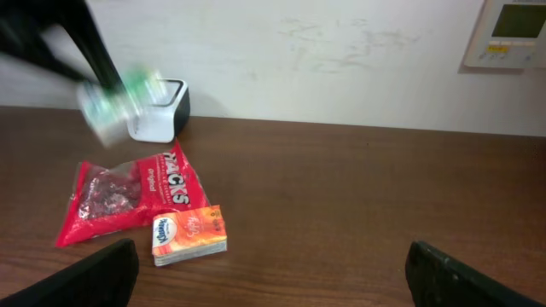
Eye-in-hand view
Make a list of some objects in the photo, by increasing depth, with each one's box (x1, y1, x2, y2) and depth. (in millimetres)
- orange tissue pack: [153, 206, 227, 266]; 292 mm
- red snack bag: [55, 142, 210, 247]; 333 mm
- white wall thermostat: [464, 0, 546, 68]; 516 mm

